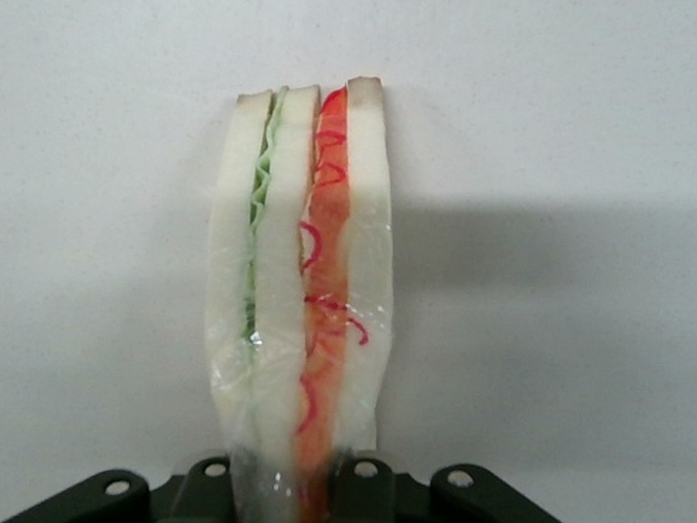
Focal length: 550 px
Q: What's the depth to point 567,4? Roughly is fine.
A: 18 cm.
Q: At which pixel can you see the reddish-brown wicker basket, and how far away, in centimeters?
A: Not in this picture.
